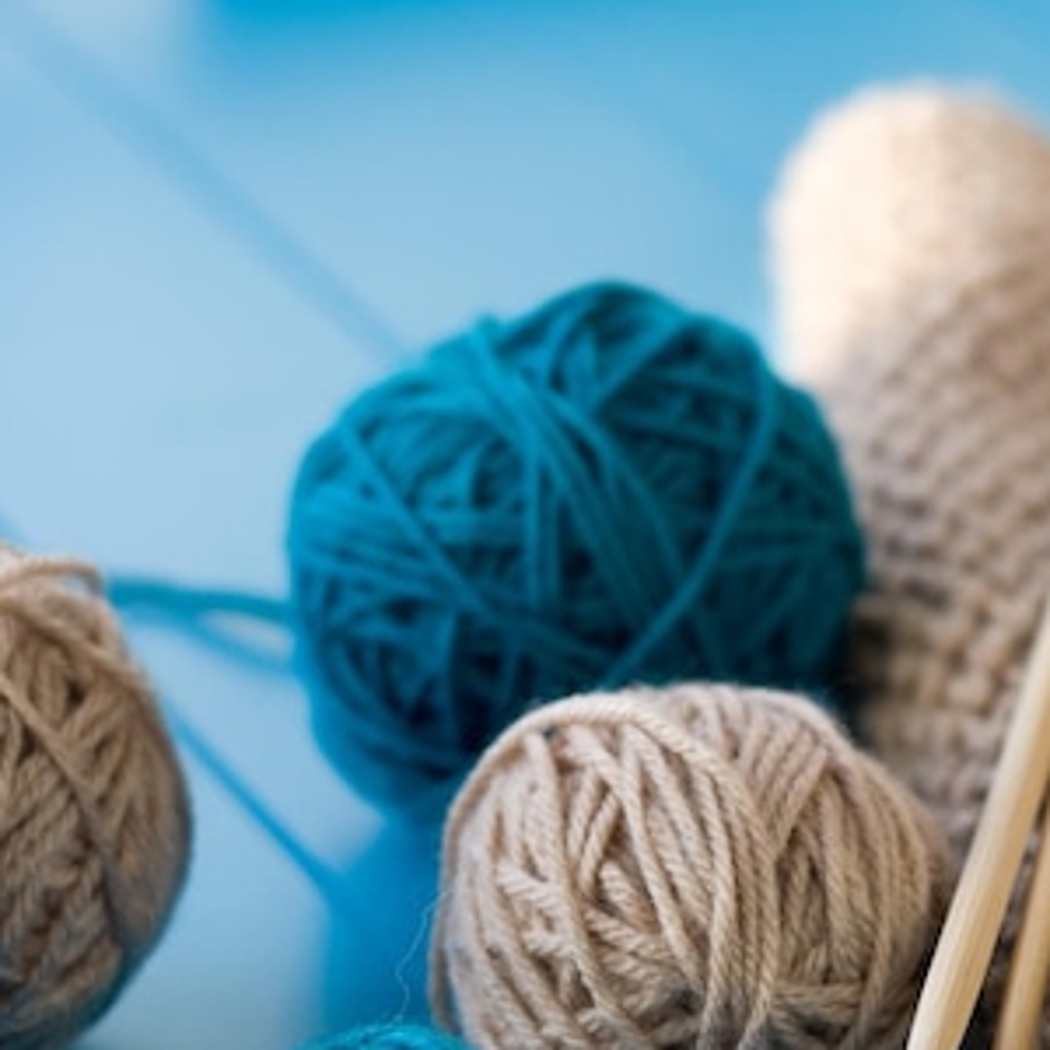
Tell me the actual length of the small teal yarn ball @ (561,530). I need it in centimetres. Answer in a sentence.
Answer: It's about 7.6 cm long.
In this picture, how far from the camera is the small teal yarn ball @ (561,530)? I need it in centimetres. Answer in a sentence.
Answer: Its depth is about 68.8 cm.
